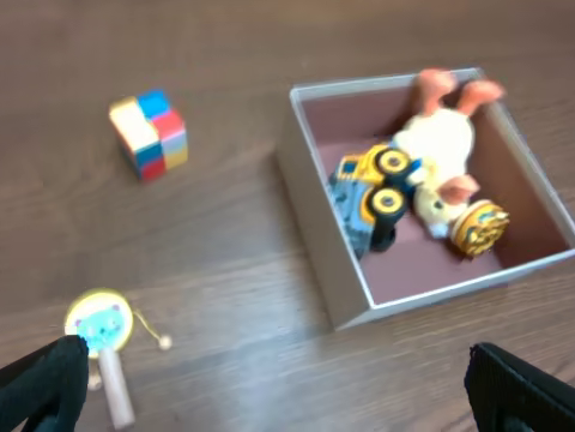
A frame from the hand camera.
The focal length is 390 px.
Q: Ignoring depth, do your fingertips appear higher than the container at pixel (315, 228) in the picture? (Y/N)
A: N
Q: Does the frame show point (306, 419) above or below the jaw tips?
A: below
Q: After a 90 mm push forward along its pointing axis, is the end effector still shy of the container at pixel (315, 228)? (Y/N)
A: Y
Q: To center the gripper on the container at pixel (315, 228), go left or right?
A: right
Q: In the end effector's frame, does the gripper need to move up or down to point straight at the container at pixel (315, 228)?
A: down
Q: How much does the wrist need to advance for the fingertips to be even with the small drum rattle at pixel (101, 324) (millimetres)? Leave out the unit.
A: 162
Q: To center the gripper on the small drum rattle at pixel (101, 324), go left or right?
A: left
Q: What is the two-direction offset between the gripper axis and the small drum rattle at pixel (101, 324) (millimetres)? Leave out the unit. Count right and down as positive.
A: [-137, 134]
